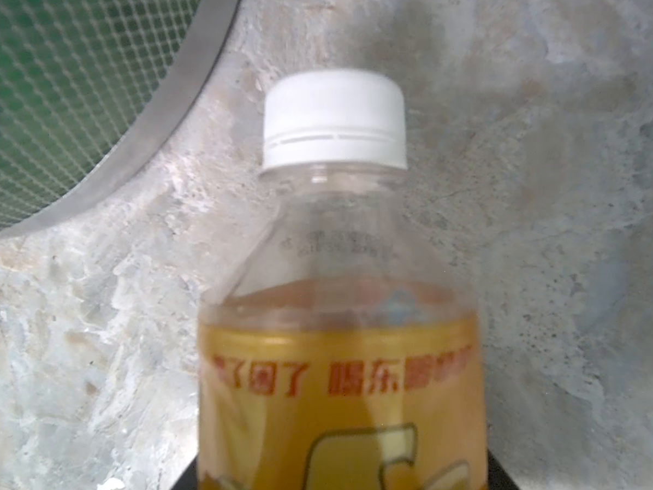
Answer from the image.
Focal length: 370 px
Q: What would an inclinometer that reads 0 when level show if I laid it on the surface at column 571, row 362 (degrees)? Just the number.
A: 0
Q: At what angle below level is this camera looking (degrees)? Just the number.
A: 77
